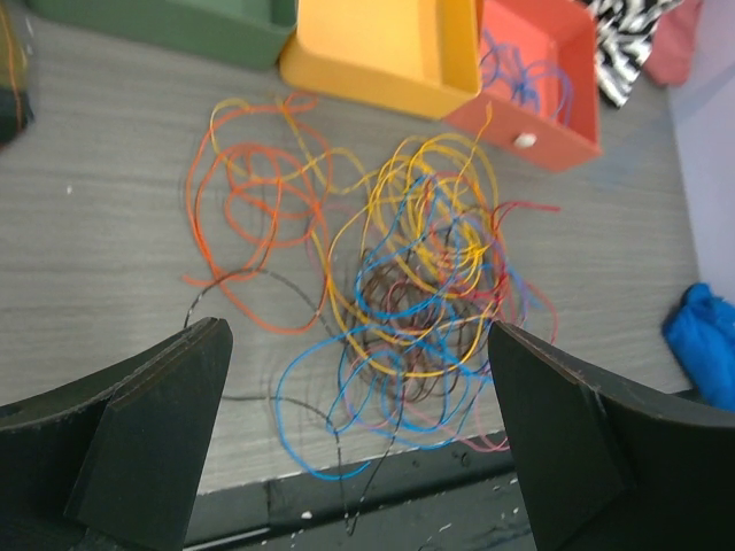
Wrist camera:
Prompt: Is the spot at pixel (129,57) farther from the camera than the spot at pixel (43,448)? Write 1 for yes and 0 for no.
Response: 1

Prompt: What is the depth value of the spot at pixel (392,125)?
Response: about 0.450 metres

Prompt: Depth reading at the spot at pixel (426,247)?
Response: about 0.443 metres

